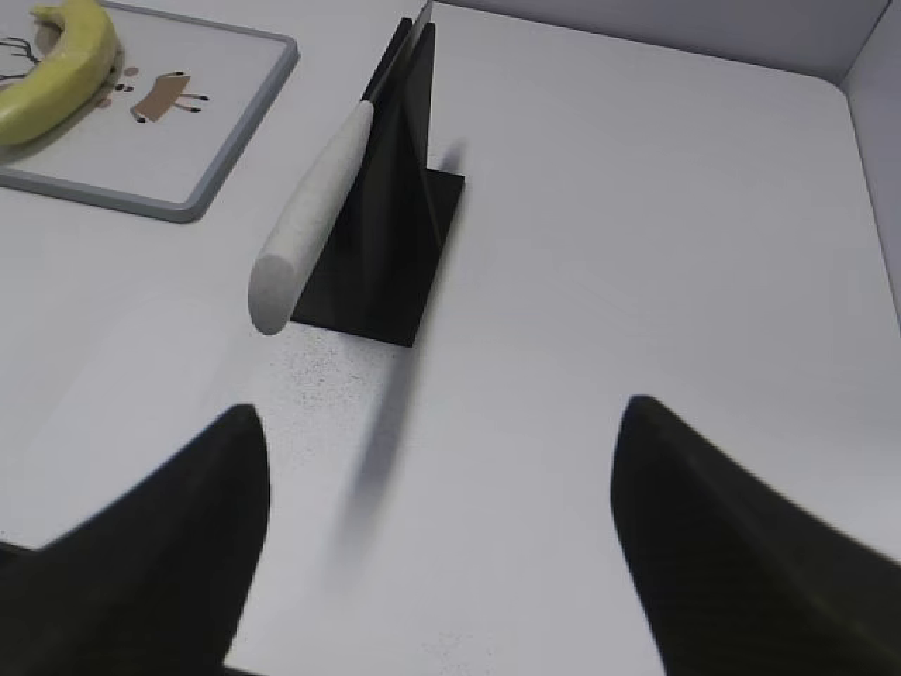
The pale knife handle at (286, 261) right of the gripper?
No.

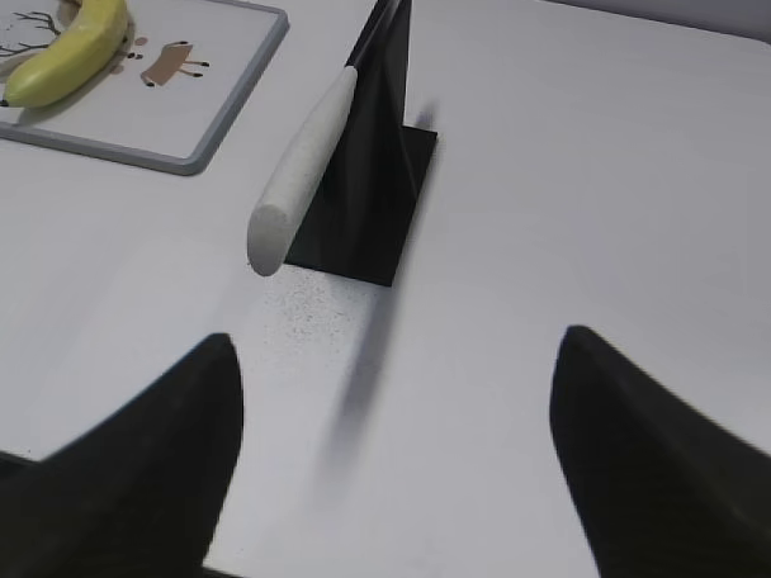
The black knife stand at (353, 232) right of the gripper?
No.

